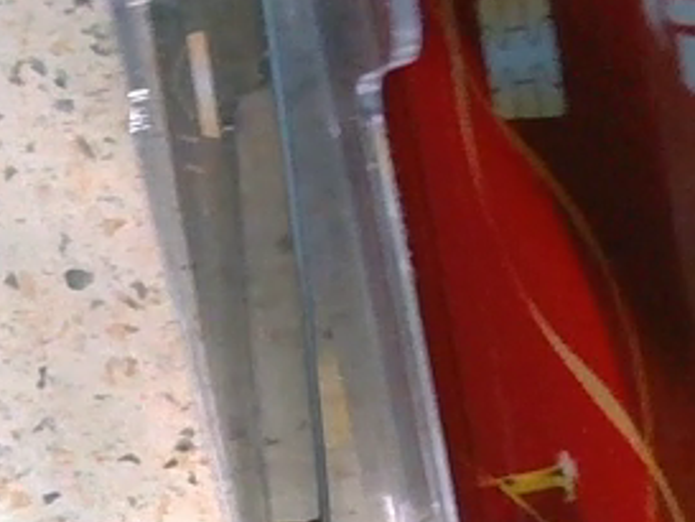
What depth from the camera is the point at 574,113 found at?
0.081 metres

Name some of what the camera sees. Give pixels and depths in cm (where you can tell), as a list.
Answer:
- credit cards (612, 299): 8.4 cm
- clear plastic case (258, 276)

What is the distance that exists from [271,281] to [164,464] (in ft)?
0.106

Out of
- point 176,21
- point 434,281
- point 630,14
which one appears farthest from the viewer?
point 176,21

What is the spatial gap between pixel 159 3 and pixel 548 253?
66 millimetres

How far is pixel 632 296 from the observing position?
0.269ft

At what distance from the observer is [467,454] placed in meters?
0.108

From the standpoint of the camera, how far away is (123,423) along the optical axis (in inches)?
5.46

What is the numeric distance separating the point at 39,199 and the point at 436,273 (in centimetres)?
5.9

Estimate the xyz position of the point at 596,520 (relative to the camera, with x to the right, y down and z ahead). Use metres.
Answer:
(0.023, 0.024, 0.094)

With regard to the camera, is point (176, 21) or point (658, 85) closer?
point (658, 85)

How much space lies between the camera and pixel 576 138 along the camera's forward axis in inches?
3.21

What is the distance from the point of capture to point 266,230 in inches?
5.03

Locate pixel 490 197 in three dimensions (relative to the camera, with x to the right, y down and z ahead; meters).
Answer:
(0.013, -0.006, 0.093)

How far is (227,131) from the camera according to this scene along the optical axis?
0.130 metres

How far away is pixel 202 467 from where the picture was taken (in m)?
0.141

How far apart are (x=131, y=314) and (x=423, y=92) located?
59mm

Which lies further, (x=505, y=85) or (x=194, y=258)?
(x=194, y=258)
